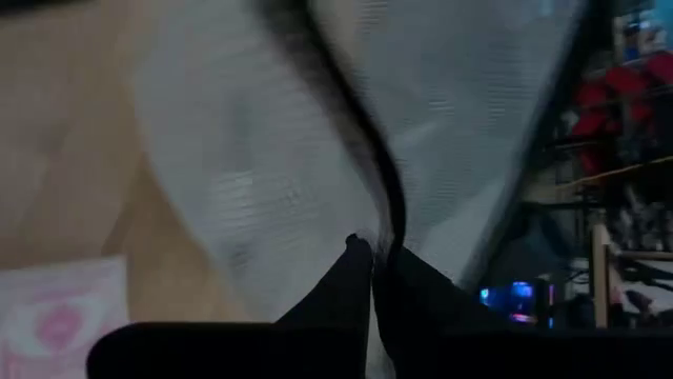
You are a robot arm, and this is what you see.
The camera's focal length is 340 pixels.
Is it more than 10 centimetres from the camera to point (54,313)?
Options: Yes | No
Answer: Yes
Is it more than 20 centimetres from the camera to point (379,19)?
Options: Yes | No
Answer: Yes
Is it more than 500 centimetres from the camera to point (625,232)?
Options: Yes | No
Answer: No
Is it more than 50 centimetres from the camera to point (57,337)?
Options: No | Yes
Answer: No
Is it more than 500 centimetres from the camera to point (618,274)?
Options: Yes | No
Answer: No
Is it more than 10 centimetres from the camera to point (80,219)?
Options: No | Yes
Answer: Yes
